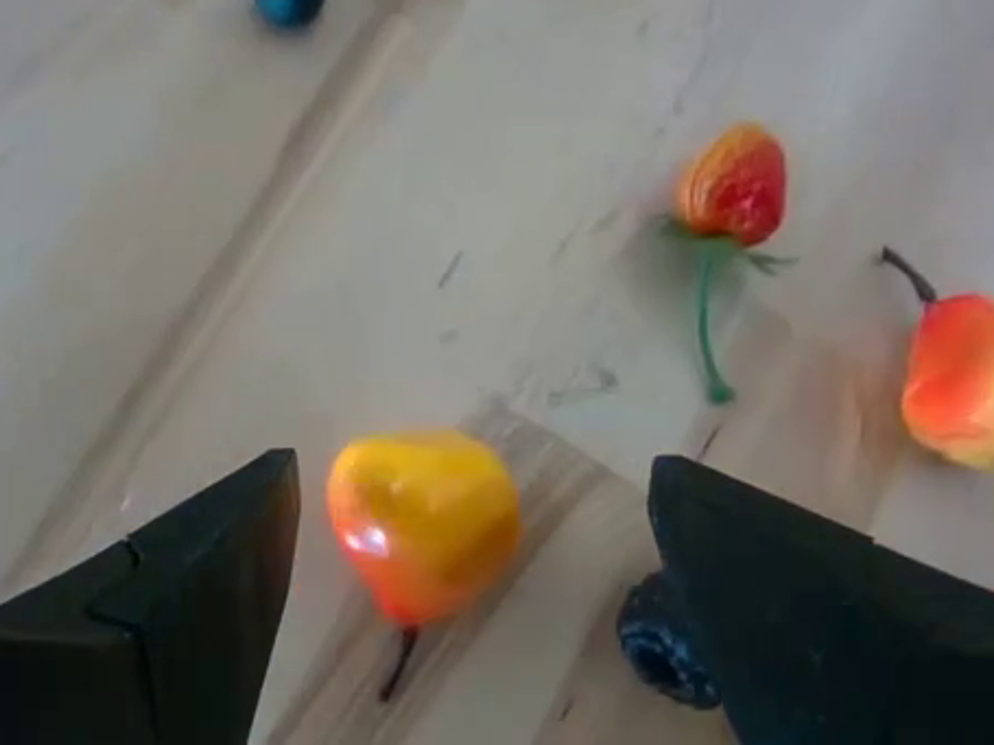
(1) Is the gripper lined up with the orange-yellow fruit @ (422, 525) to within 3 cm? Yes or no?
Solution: Yes
